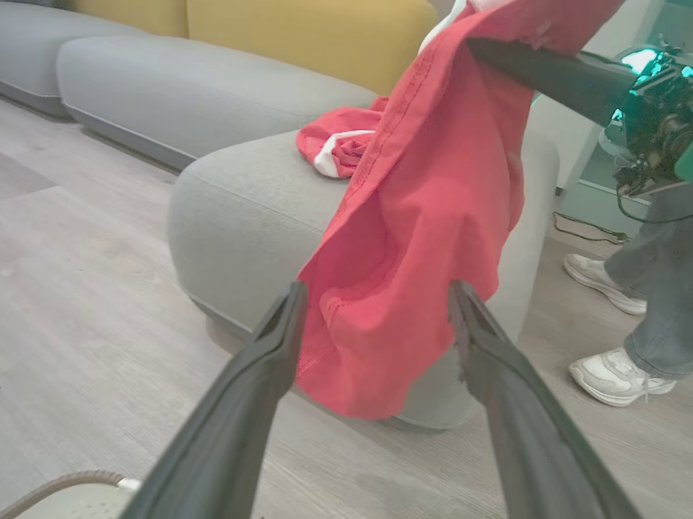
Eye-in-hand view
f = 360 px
Relative to the camera, the surface at 390,192 sits at a depth of 18.8 cm.
Between the surface at 297,215 and the surface at 379,72, the one closer to the camera is the surface at 297,215.
Given the surface at 583,306 and the surface at 578,351, the farther one from the lens is the surface at 583,306.
From the lens, the surface at 571,280 is about 109.9 cm away.
